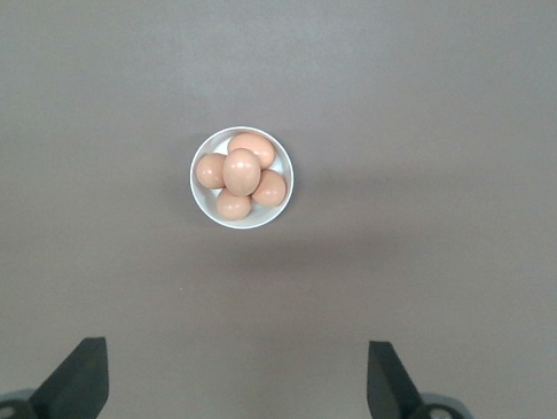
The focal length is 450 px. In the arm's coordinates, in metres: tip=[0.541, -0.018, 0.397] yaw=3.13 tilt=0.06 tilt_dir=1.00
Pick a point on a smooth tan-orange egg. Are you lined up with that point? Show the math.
Smooth tan-orange egg: at (269, 194)
Where the gripper would land: (268, 190)
Offset right in the image ≈ 0.001 m
Offset up in the image ≈ -0.004 m
Image right, in the arm's axes = (cos(yaw), sin(yaw)) = (cos(3.13), sin(3.13)) = (-1.000, 0.012)
Image up, in the arm's axes = (-sin(yaw), cos(yaw)) = (-0.012, -1.000)
Move = offset right * image right + offset up * image up = 0.001 * (-1.000, 0.012) + (-0.004) * (-0.012, -1.000) = (-0.001, 0.004) m
New position = tip + move = (0.541, -0.018) + (-0.001, 0.004) = (0.540, -0.014) m
Length of the move = sqrt((-0.001)^2 + 0.004^2) = 0.004 m
Lined up (within 0.02 m)? 0.004 < 0.02, so yes
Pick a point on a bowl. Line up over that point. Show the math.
Bowl: at (261, 216)
Where the gripper would land: (268, 190)
Offset right in the image ≈ -0.009 m
Offset up in the image ≈ -0.033 m
Image right, in the arm's axes = (cos(yaw), sin(yaw)) = (cos(3.13), sin(3.13)) = (-1.000, 0.012)
Image up, in the arm's axes = (-sin(yaw), cos(yaw)) = (-0.012, -1.000)
Move = offset right * image right + offset up * image up = -0.009 * (-1.000, 0.012) + (-0.033) * (-0.012, -1.000) = (0.009, 0.033) m
New position = tip + move = (0.541, -0.018) + (0.009, 0.033) = (0.550, 0.015) m
Length of the move = sqrt(0.009^2 + 0.033^2) = 0.034 m
Lined up to begin with (within 0.02 m)? 0.034 >= 0.02, so no
